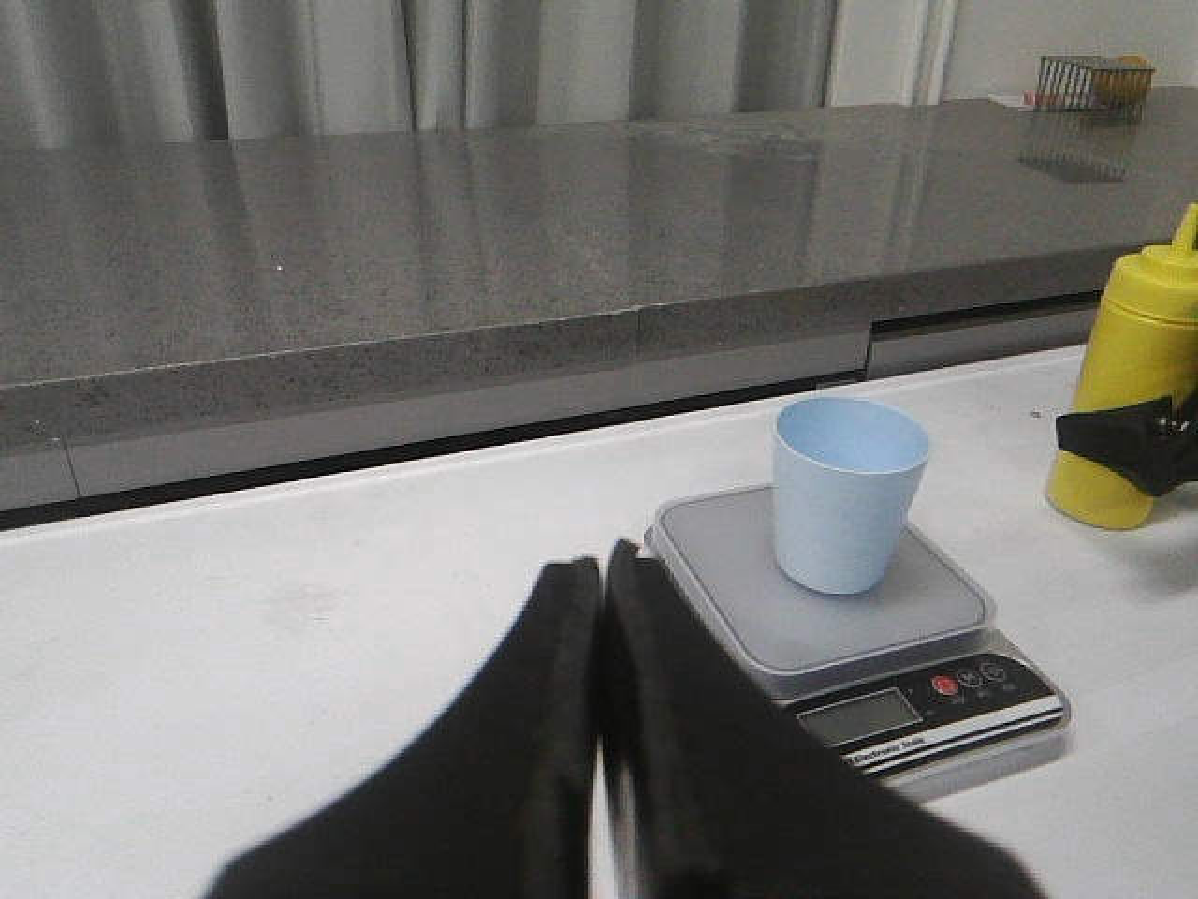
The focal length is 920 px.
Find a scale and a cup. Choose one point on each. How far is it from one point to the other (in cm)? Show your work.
Scale: at (901, 675), depth ≈ 44.8 cm
Cup: at (863, 448), depth ≈ 48.6 cm
Offset across the image ≈ 10.8 cm
Depth offset = 48.6 − 44.8 = 3.8 cm
Total distance = √(offset across the image² + depth offset²) = √(10.8² + 3.8²) = 11.4 cm
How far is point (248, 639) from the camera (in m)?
0.492
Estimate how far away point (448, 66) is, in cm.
111.8
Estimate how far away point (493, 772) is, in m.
0.070
